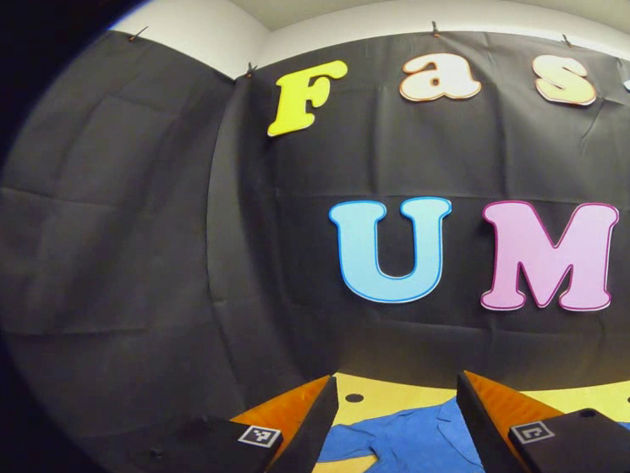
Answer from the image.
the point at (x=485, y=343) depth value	54.8 cm
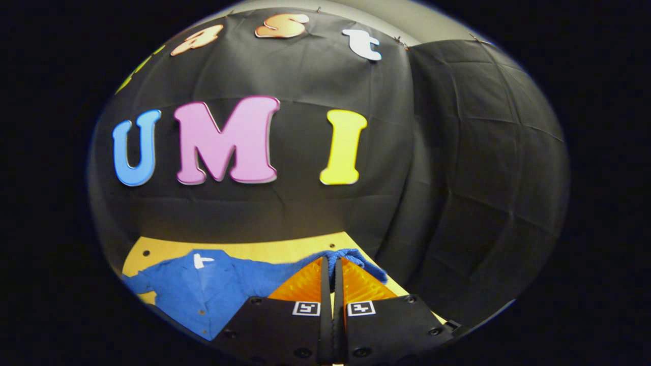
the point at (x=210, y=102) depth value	33.6 cm
